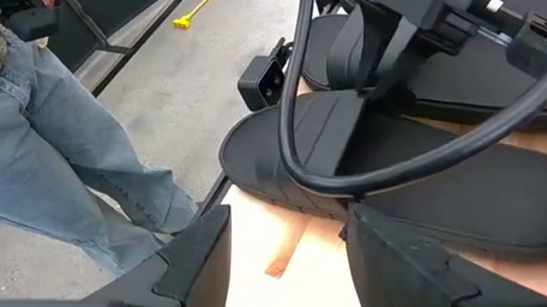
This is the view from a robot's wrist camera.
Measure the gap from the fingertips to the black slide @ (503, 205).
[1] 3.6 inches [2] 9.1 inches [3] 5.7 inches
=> 2
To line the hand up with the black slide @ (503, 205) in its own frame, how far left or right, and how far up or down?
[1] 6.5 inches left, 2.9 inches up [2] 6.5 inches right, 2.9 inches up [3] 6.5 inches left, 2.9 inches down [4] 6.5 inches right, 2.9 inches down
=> 4
